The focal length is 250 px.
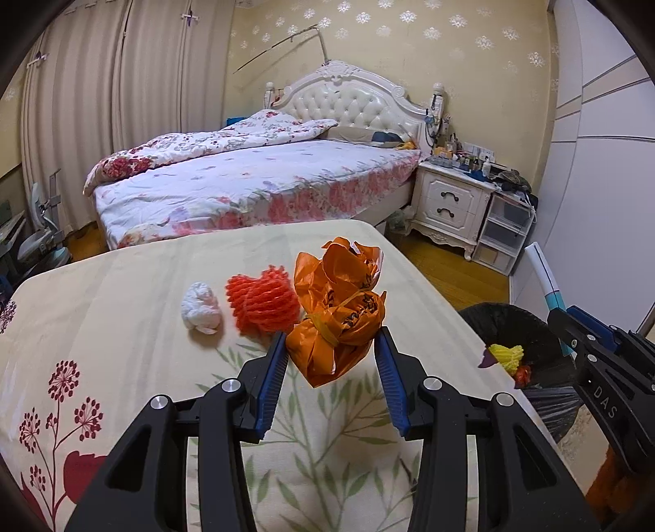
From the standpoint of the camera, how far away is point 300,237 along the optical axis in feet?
1.183

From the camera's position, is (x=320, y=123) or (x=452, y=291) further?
(x=320, y=123)

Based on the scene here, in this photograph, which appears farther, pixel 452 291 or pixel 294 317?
pixel 452 291

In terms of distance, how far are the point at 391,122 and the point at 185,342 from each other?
6.868ft

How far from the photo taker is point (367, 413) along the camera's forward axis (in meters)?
0.162

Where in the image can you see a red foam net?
(262, 305)

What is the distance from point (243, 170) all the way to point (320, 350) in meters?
0.803

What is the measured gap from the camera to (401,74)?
1.511m

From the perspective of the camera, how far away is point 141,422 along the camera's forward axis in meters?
0.049

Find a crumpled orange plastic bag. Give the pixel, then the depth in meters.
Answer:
(340,311), 0.105 meters

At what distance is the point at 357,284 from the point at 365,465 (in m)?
0.121

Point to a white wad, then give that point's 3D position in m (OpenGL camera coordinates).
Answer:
(201,307), at (-0.112, -0.028, -0.194)

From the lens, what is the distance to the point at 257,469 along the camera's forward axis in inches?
4.74

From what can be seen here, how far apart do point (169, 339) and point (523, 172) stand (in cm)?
217.3

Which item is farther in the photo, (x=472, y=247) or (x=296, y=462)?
(x=472, y=247)

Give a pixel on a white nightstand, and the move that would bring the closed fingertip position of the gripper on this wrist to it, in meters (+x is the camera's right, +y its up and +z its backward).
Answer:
(450, 201), offset (0.787, 0.523, -1.340)

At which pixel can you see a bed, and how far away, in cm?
(246, 180), 65.7 cm

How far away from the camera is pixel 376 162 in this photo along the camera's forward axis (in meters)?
1.122

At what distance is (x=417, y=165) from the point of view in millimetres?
1467

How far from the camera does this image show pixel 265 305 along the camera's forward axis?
0.187m

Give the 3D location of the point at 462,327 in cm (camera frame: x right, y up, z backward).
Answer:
(13.8, -5.4, -23.4)

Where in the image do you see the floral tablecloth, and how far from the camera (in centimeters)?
(123, 327), 19.5 centimeters

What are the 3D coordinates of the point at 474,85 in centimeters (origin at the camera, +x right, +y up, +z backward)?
(109.3, 144.6, -126.2)
